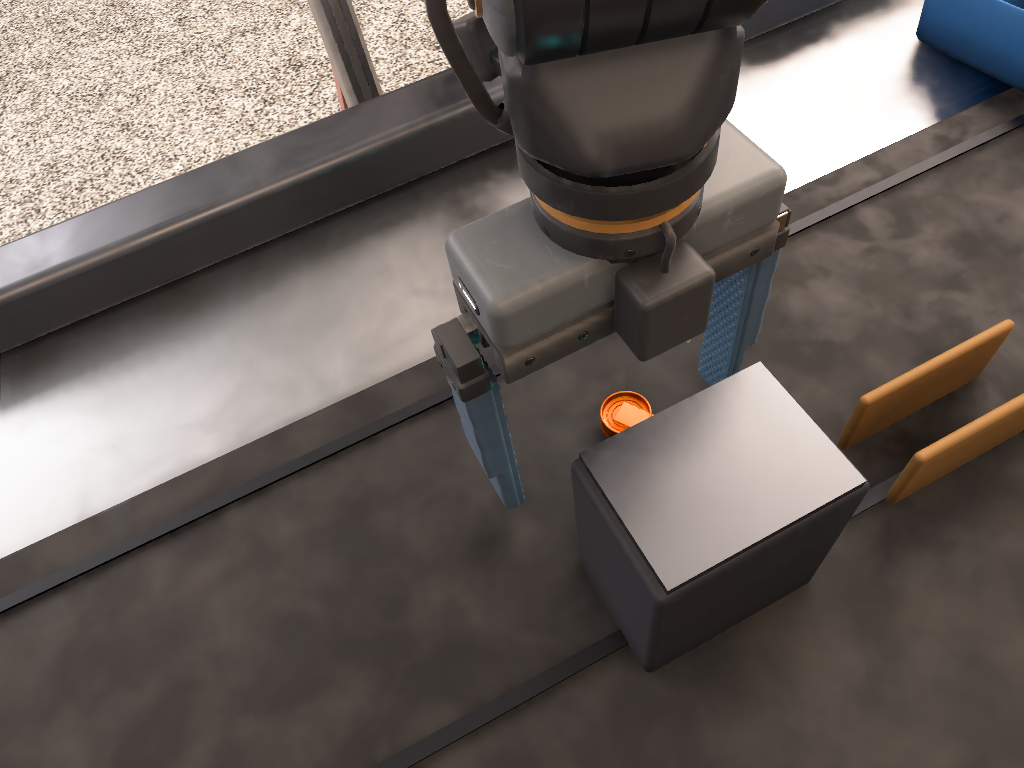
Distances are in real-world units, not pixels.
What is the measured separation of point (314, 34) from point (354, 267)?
207.0 cm

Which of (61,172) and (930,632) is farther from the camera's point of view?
(61,172)

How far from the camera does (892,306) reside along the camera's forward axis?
474 mm

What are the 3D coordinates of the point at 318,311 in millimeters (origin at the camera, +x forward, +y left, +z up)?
(538, 138, 52)

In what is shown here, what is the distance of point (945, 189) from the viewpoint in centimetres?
52.4

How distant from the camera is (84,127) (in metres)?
2.171

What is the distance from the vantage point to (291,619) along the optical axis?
0.404 meters

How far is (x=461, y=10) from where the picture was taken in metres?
2.295

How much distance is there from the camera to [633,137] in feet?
0.739

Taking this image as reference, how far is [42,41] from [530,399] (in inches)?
109.18

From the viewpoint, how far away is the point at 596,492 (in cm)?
30.6

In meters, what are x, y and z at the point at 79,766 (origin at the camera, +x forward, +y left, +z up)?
(0.374, 0.215, -0.190)

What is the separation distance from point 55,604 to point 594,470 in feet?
1.070

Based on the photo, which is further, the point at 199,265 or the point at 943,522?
the point at 199,265

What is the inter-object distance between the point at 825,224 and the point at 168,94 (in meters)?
2.224

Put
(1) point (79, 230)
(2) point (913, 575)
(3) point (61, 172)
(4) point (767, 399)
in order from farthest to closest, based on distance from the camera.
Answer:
1. (3) point (61, 172)
2. (1) point (79, 230)
3. (2) point (913, 575)
4. (4) point (767, 399)

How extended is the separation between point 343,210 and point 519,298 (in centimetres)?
37.1

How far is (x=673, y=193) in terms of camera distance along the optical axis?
243 mm

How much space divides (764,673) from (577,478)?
14.7 cm

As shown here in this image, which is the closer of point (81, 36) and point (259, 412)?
point (259, 412)

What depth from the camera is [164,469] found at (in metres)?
0.478

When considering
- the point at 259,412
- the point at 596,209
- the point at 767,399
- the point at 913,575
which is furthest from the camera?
the point at 259,412

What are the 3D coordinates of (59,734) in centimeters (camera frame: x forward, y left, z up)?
(38.4, 23.1, -17.9)
